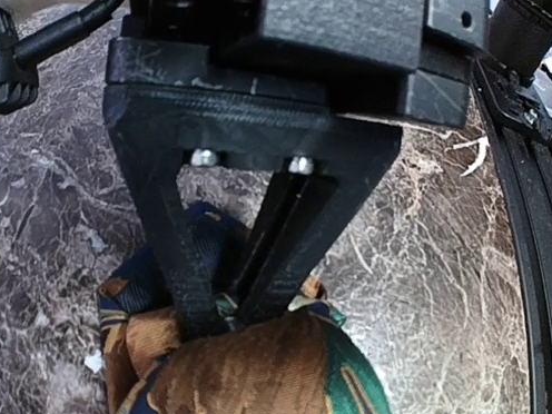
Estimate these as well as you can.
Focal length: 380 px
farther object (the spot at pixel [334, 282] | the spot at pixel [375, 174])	spot at pixel [334, 282]
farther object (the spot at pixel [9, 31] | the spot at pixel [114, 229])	spot at pixel [114, 229]
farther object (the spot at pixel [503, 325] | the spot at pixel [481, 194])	spot at pixel [481, 194]
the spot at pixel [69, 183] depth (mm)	147
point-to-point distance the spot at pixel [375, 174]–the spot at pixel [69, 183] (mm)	127
